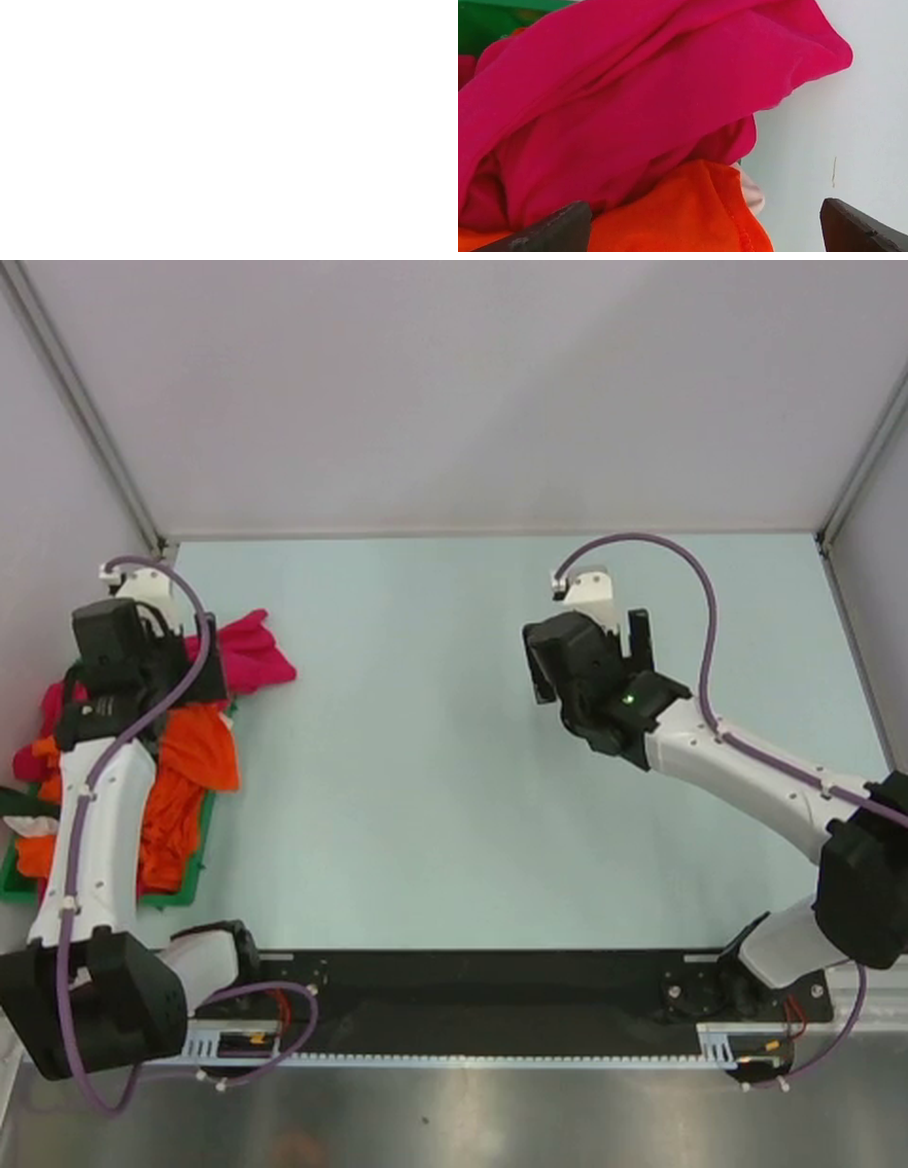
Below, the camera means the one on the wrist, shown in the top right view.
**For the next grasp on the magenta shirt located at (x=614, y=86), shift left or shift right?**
That's left.

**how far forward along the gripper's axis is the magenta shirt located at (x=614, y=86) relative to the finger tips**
About 11.0 cm, forward only.

